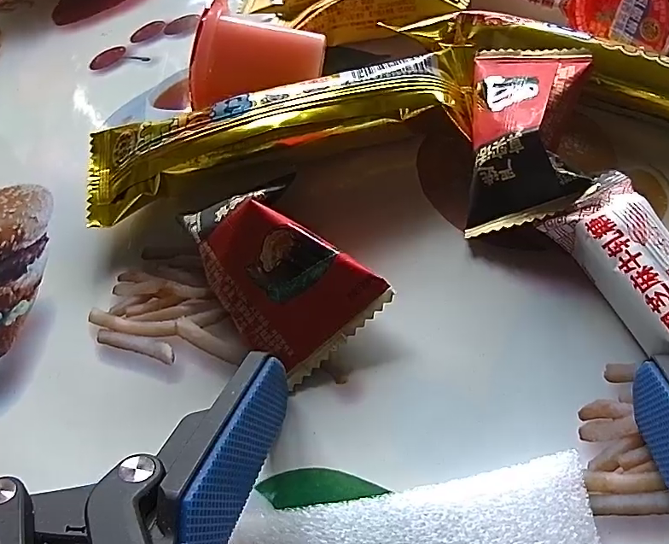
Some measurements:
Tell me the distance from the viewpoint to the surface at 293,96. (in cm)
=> Around 14.8 centimeters.
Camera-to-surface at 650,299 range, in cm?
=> Around 10.2 centimeters.
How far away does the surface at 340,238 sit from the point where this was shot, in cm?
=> Around 14.7 centimeters.
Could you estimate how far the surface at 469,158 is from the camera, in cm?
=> Around 15.3 centimeters.
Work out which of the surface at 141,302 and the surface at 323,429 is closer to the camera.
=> The surface at 323,429.
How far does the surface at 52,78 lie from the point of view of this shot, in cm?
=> Around 23.3 centimeters.
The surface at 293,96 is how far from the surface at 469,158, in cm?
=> Around 5.7 centimeters.
